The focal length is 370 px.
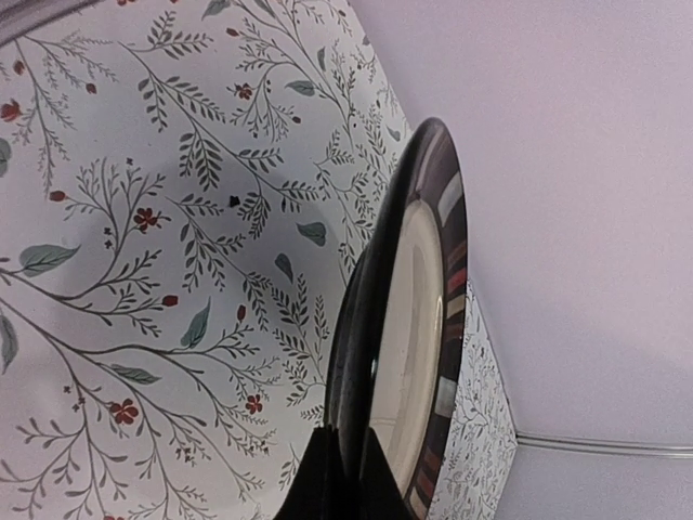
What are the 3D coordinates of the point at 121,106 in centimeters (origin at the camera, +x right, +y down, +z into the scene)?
(-12.2, -8.2, 16.8)

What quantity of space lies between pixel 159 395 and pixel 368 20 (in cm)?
39.6

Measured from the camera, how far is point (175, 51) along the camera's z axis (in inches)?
7.53

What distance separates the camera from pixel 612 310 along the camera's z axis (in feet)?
1.483

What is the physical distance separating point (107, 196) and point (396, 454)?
215 millimetres

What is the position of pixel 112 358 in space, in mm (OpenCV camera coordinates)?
(-120, 54, 161)

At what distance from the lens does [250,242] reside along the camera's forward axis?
0.236 metres

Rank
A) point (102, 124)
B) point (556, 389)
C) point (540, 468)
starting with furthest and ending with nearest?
point (540, 468), point (556, 389), point (102, 124)

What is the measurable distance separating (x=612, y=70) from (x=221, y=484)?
47.8 cm

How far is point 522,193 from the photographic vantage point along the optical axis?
41.3 centimetres

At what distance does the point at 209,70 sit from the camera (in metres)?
0.211

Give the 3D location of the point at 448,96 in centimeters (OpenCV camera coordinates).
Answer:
(11.7, -17.5, 37.4)

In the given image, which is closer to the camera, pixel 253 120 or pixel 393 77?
pixel 253 120

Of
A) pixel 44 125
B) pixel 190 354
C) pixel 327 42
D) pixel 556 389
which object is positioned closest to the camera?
pixel 44 125

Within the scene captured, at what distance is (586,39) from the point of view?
0.839 feet

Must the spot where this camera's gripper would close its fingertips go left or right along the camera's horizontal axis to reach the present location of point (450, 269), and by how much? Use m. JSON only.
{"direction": "right", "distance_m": 0.068}

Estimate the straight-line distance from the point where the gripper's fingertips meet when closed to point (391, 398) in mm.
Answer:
113

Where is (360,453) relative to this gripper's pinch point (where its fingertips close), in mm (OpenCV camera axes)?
(3, -7, -18)

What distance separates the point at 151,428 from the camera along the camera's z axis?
0.173 metres

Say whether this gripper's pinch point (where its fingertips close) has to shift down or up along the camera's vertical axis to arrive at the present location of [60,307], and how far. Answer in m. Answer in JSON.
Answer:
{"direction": "up", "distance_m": 0.026}

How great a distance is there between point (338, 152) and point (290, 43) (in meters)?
0.102

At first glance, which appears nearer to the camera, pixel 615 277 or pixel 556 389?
pixel 615 277

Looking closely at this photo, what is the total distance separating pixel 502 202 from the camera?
43.4 cm

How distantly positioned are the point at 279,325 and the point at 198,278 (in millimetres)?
71

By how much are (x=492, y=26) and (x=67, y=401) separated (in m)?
0.441

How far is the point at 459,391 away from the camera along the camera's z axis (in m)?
0.493

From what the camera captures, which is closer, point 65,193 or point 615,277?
point 65,193
